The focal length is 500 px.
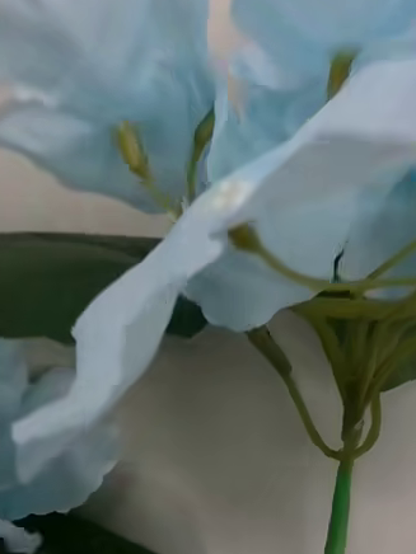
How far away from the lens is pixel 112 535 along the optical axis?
14.1cm

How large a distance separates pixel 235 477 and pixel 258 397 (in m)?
0.025

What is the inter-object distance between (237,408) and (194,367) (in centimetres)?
1.7

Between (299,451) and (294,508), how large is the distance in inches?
0.67

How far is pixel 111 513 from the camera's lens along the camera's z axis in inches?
5.81

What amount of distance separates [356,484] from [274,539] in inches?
1.15

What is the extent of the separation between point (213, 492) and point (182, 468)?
1.1cm

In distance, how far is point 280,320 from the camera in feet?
0.477

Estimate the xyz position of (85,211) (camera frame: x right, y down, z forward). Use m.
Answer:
(-0.037, -0.020, 0.154)

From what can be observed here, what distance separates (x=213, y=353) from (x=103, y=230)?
0.050 m

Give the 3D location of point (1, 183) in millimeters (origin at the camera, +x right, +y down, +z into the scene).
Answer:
(-64, -29, 158)

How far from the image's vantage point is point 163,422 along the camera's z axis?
14.8 cm

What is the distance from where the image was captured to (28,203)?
0.515ft

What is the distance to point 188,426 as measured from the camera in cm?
14.7

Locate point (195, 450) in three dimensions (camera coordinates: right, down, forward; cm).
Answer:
(-0.4, 5.2, 14.6)

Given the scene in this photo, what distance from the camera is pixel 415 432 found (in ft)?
0.455

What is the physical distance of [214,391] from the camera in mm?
146

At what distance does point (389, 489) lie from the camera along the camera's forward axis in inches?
5.45
